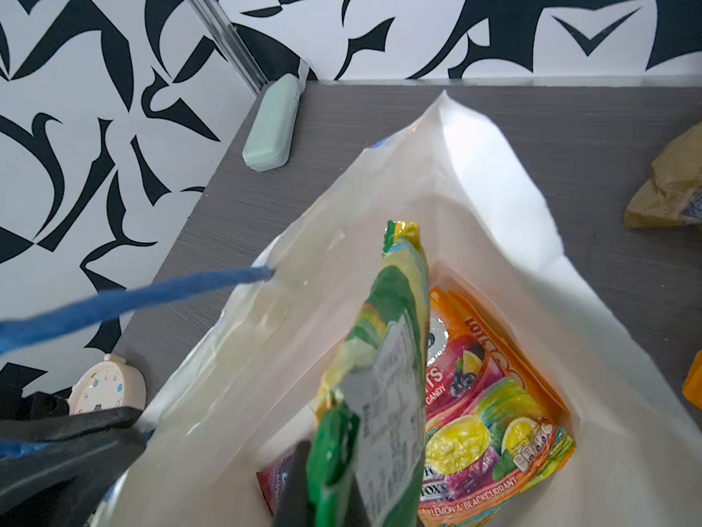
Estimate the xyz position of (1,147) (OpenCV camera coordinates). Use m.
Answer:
(-0.477, -0.149, 0.494)

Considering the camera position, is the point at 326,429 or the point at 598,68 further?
the point at 598,68

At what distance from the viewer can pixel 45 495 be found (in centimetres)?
14.5

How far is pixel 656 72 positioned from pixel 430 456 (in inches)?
19.06

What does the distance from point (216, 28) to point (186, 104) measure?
0.144 meters

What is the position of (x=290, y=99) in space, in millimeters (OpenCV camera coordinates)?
(-105, -259, 630)

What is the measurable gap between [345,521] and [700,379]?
333 millimetres

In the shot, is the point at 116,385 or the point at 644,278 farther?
the point at 116,385

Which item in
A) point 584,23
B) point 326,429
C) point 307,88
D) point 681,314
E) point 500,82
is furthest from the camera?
point 307,88

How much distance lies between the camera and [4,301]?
536 mm

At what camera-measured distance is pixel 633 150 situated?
0.407 meters

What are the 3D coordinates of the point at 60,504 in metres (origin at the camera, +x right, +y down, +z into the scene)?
(-0.116, 0.090, 0.145)

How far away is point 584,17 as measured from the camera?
435 millimetres

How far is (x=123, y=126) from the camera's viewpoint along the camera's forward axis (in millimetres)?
614

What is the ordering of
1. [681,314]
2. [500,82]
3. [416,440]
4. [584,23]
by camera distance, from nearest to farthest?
[416,440] → [681,314] → [584,23] → [500,82]

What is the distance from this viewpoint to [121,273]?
0.664 meters

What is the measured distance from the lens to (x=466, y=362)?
29.7 cm

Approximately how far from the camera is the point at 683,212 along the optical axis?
334 millimetres

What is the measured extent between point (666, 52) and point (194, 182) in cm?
73.9

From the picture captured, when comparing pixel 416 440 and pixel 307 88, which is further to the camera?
pixel 307 88

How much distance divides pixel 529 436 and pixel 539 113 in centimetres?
36.5

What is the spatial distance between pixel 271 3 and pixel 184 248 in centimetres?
41.1

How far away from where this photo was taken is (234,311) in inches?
5.83
